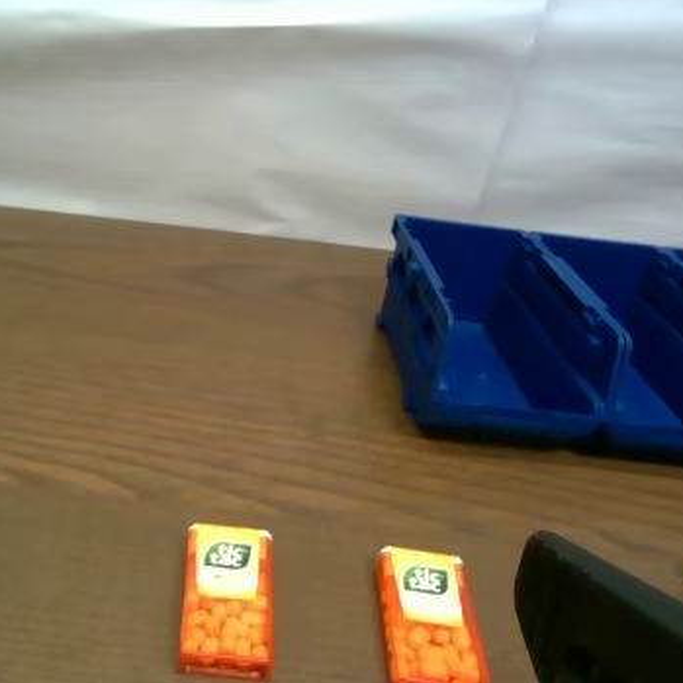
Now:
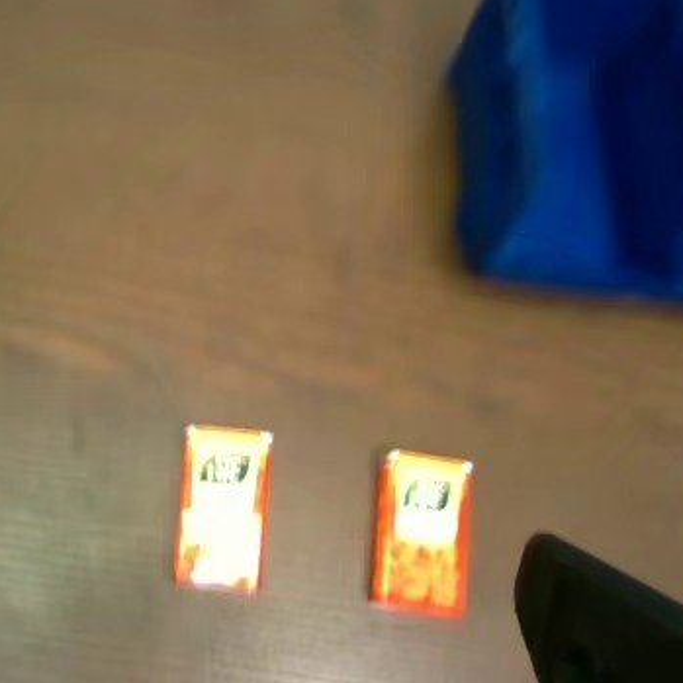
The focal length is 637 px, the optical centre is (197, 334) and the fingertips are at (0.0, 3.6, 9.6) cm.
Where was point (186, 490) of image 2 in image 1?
[191, 575]
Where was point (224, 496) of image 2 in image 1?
[228, 579]
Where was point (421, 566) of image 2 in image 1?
[436, 647]
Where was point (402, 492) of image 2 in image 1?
[400, 577]
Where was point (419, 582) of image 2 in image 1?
[437, 662]
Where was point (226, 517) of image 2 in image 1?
[231, 598]
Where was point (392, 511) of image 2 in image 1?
[395, 594]
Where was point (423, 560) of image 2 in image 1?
[435, 636]
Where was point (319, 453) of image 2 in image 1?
[318, 559]
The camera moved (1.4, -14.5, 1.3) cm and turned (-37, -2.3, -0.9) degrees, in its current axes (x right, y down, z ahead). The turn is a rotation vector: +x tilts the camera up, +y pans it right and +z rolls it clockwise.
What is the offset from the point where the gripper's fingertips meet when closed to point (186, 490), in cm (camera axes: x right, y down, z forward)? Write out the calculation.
In image 1: (191, 575)
Lens distortion: small
Corrected for the turn = (191, 575) rotated by (37, 2.3, 0.9) degrees = (217, 148)
Parallax in y = 148 - 490 = -342 px
Pixels from centre = 148 - 334 = -186 px
Depth = (focal length * move down - pixels from centre * move ahead) / parallax = (637 * (-14.5) - (-186) * 1.3) / (-342) = (-9236.5 - (-241.8)) / (-342) = -8994.7 / (-342) = 26.3 cm
Right of the camera = (x - centre x) * depth / focal length = (186 - 197) * 26.3 / 637 = -0.5 cm
Down from the camera = (y - centre y) * depth / focal length = (490 - 334) * 26.3 / 637 = 6.4 cm
Offset = (right, down, depth) - fingertips = (-0.5, 6.4, 26.3) - (0.0, 3.6, 9.6) = (-0.5, 2.8, 16.7) cm
Between the fingers? no
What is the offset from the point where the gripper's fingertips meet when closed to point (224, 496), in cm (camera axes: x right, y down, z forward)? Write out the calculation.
In image 1: (228, 579)
Lens distortion: small
Corrected for the turn = (228, 579) rotated by (37, 2.3, 0.9) degrees = (253, 152)
Parallax in y = 152 - 496 = -344 px
Pixels from centre = 152 - 334 = -182 px
Depth = (focal length * move down - pixels from centre * move ahead) / parallax = (637 * (-14.5) - (-182) * 1.3) / (-344) = (-9236.5 - (-236.6)) / (-344) = -8999.9 / (-344) = 26.2 cm
Right of the camera = (x - centre x) * depth / focal length = (224 - 197) * 26.2 / 637 = 1.1 cm
Down from the camera = (y - centre y) * depth / focal length = (496 - 334) * 26.2 / 637 = 6.7 cm
Offset = (right, down, depth) - fingertips = (1.1, 6.7, 26.2) - (0.0, 3.6, 9.6) = (1.1, 3.1, 16.6) cm
Between the fingers? no
